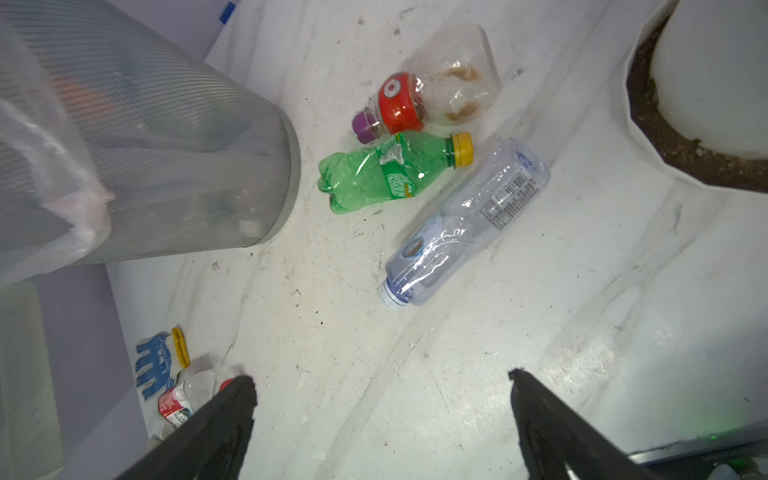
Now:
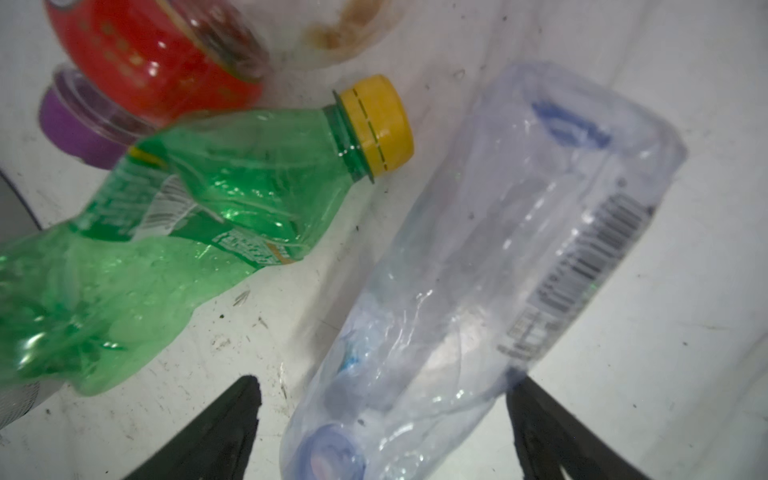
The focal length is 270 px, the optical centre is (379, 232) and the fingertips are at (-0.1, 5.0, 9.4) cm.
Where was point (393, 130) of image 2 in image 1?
[466, 151]
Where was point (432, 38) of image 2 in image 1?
[492, 125]
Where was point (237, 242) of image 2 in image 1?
[393, 180]
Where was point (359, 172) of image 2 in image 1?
[451, 163]
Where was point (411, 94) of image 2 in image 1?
[480, 143]
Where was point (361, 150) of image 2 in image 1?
[454, 155]
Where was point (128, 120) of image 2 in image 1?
[380, 128]
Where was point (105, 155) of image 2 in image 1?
[365, 137]
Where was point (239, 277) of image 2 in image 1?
[383, 199]
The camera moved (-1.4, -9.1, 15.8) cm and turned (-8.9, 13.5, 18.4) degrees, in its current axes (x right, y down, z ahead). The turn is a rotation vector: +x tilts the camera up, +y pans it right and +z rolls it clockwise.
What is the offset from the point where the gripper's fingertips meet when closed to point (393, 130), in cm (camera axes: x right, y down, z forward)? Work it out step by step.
In image 1: (466, 151)
Lens distortion: small, but non-square pixels can throw off triangulation
Depth ~ 8.6 cm
Right of the camera ~ 0.4 cm
Down from the camera ~ -3.0 cm
From the fingertips = (right, down, depth) - fingertips = (0.4, -3.0, 8.6) - (-0.1, 5.0, 9.4) = (0.5, -8.0, -0.8) cm
Is that point where the fingertips would close? no
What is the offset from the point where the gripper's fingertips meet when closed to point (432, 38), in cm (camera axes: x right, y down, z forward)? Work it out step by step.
In image 1: (492, 125)
Lens distortion: small, but non-square pixels can throw off triangulation
Depth ~ 10.1 cm
Right of the camera ~ 2.0 cm
Down from the camera ~ -6.8 cm
From the fingertips = (right, down, depth) - fingertips = (2.0, -6.8, 10.1) - (-0.1, 5.0, 9.4) = (2.1, -11.8, 0.7) cm
Is that point where the fingertips would close? no
